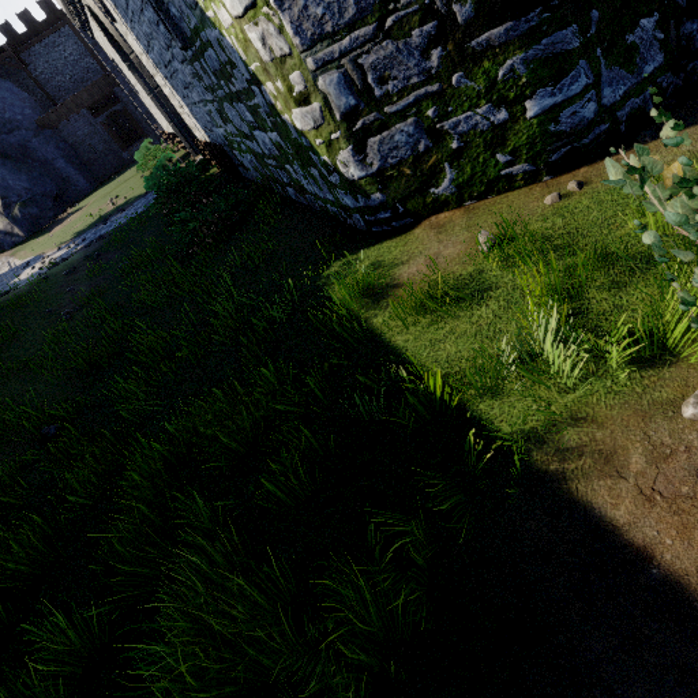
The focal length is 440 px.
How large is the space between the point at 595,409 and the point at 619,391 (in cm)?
22

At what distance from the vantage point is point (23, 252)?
2848 cm

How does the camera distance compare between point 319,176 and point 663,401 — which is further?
point 319,176

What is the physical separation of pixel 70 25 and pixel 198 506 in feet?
166

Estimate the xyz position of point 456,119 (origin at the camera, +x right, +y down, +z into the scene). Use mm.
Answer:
(1294, -2753, 5142)

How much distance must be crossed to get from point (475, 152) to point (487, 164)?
225mm

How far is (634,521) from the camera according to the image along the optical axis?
249 centimetres

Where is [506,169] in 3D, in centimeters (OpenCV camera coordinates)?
(200, -227, 541)

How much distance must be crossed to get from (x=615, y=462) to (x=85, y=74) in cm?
5233

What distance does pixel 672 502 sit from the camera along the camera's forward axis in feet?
8.07

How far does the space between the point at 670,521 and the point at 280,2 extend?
591 centimetres

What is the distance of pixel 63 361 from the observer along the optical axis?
8878mm

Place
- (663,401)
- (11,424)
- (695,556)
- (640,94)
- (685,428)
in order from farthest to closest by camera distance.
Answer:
(11,424) > (640,94) > (663,401) > (685,428) > (695,556)

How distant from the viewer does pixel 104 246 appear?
16.2m

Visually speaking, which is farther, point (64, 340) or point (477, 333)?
point (64, 340)

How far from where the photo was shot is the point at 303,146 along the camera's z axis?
6.64 m

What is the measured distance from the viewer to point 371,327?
505cm

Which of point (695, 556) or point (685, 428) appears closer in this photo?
point (695, 556)

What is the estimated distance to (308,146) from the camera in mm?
6416

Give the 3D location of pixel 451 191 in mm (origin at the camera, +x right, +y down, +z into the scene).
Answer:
(1407, -2134, 5820)

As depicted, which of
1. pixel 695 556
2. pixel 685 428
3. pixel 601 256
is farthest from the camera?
pixel 601 256

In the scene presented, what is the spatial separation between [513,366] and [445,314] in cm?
127

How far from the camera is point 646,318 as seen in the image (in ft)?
11.0
